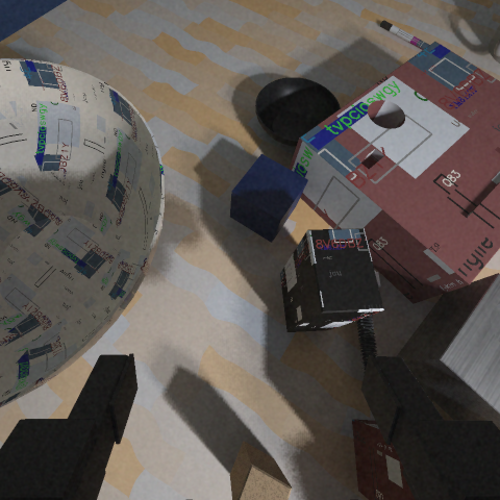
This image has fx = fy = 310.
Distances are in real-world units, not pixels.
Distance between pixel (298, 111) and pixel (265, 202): 14.5 centimetres
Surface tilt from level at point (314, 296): 89 degrees
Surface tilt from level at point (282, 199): 0 degrees
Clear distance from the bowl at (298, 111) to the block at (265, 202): 3.6 centimetres
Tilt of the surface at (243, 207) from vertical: 0 degrees
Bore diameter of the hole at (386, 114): 3.0 centimetres
